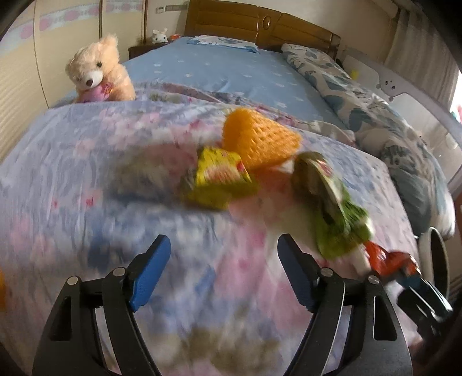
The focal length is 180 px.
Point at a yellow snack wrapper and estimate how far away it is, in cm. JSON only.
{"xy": [220, 178], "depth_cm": 13.5}
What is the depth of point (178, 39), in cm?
133.1
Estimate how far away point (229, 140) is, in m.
0.169
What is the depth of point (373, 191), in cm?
21.6
